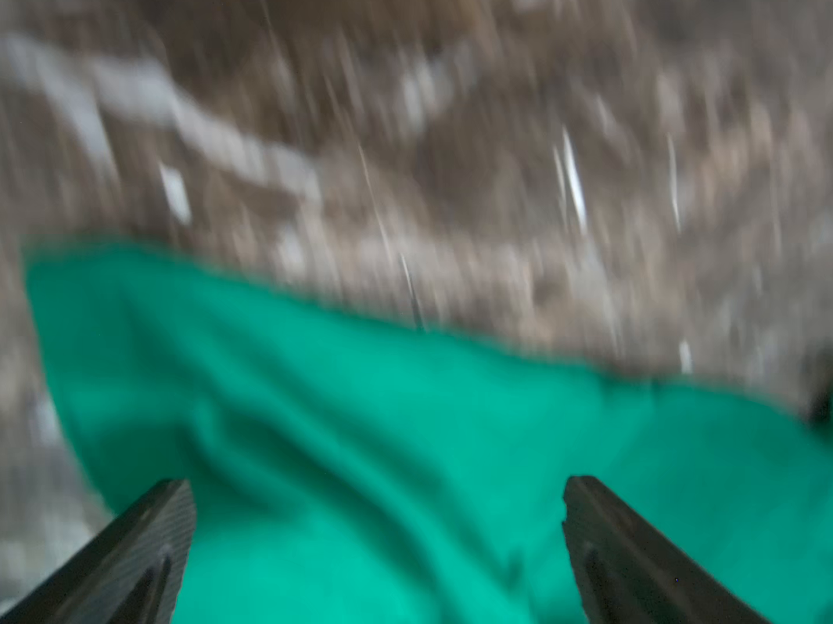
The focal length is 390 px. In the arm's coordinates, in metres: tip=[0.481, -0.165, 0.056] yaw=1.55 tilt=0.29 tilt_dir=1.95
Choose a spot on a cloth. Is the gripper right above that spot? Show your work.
Cloth: pixel (377, 451)
Spot straight below the gripper: (344, 395)
Error right in the image ≈ 0.013 m
Error up in the image ≈ -0.026 m
Image right, in the arm's axes = (cos(yaw), sin(yaw)) = (cos(1.55), sin(1.55)) = (0.021, 1.000)
Image up, in the arm's axes = (-sin(yaw), cos(yaw)) = (-1.000, 0.021)
Move = error right × image right + error up × image up = 0.013 × (0.021, 1.000) + (-0.026) × (-1.000, 0.021) = (0.026, 0.012) m
Goal = tip + move = (0.481, -0.165) + (0.026, 0.012) = (0.507, -0.153) m
Length of the move = √(0.026² + 0.012²) = 0.029 m
Lined up (within 0.02 m)? 0.029 ≥ 0.02, so no
